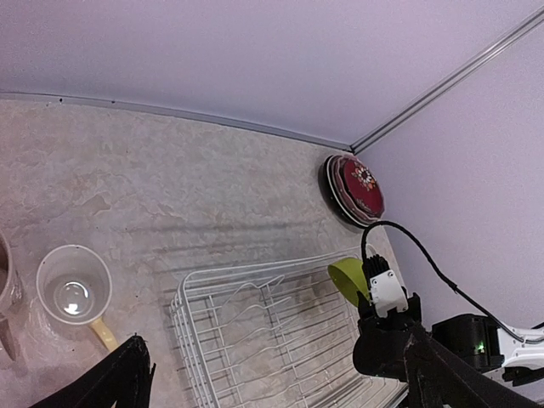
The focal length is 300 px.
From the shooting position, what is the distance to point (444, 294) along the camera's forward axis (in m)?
0.791

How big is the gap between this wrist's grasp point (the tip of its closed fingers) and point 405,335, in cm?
26.8

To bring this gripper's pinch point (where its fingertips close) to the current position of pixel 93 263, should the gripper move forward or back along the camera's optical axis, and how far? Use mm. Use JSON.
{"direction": "forward", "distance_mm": 177}

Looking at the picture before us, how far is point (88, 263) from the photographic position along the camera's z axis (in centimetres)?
27.3

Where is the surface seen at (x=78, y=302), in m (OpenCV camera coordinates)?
(-0.241, 0.121, 0.306)

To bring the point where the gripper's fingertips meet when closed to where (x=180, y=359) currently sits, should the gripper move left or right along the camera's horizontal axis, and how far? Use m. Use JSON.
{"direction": "left", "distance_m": 0.128}

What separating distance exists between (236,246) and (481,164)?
715 millimetres

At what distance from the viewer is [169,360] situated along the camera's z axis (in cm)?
35.2

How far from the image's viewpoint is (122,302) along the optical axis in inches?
13.83

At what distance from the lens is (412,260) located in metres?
0.879

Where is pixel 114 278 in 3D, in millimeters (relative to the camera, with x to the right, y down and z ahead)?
(-213, 99, 359)

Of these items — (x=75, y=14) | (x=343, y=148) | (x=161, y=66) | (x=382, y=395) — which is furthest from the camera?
(x=343, y=148)

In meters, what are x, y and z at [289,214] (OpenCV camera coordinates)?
(0.035, 0.021, 0.635)

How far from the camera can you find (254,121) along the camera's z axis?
721 mm

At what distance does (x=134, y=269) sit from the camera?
38.3 cm

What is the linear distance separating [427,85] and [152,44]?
0.763m

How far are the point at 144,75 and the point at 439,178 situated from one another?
0.826 metres

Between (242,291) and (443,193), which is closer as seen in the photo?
(242,291)

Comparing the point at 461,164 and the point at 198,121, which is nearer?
the point at 198,121

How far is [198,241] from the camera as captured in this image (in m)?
0.470

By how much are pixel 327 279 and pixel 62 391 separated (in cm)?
59.7

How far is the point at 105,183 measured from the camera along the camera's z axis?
0.409 metres

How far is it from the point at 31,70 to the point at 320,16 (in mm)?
517

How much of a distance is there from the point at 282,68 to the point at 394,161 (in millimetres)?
537

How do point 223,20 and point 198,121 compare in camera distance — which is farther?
point 198,121

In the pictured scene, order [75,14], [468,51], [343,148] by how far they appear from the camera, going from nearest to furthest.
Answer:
[75,14] < [468,51] < [343,148]

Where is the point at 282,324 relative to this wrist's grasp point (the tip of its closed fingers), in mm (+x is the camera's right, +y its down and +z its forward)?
(16, 157, 401)
